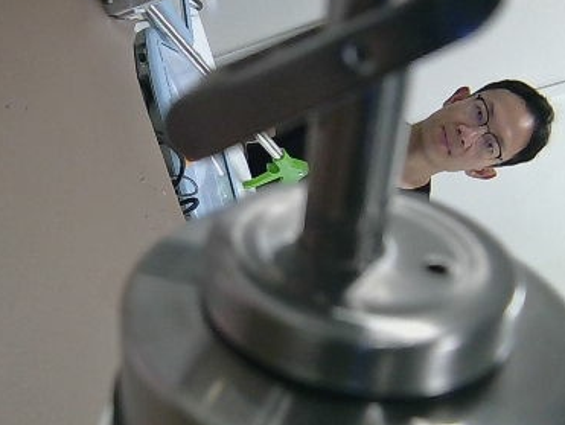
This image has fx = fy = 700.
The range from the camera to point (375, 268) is 14.5 cm.
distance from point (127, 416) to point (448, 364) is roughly 6.2 cm
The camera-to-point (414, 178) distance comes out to 159.4 cm.
